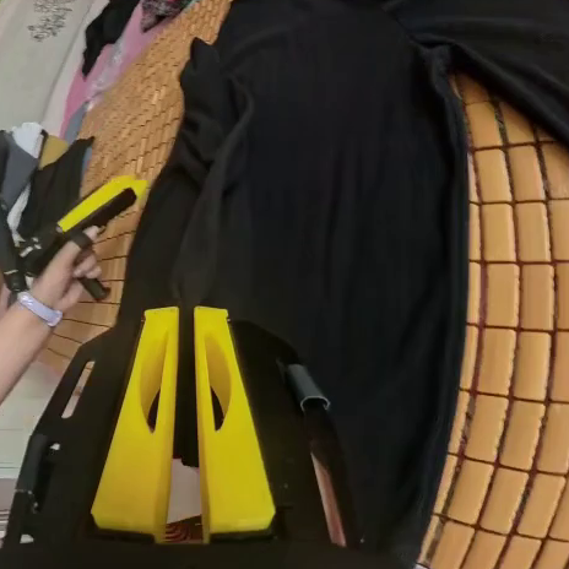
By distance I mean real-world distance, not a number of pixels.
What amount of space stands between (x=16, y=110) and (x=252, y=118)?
1.275 metres

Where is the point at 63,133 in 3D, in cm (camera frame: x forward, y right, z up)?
(108.2, -82.0, 62.4)

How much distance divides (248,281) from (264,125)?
17.5cm

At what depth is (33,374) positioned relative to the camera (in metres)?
1.155

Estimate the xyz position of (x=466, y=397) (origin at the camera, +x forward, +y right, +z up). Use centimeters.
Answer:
(19.9, 11.7, -6.6)

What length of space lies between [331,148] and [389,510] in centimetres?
28.3

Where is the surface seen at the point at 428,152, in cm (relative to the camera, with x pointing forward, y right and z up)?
(24.1, 11.0, 9.5)

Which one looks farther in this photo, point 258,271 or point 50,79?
point 50,79

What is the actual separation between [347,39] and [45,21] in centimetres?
163.5

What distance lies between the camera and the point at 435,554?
0.175 meters

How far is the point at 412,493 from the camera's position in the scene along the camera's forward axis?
0.635 ft

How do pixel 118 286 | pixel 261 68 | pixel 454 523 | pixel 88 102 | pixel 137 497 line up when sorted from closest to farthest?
pixel 137 497
pixel 454 523
pixel 261 68
pixel 118 286
pixel 88 102

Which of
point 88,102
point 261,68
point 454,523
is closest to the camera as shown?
point 454,523

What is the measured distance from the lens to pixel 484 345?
7.89 inches

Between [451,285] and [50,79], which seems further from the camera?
[50,79]

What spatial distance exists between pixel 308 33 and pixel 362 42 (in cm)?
8.9

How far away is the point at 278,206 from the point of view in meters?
0.323

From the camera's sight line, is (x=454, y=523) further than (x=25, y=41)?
No

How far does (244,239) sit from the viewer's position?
0.336 meters

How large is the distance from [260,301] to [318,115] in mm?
186

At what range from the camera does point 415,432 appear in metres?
0.205

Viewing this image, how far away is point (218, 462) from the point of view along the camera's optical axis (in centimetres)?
6.4

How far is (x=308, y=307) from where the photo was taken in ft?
0.922
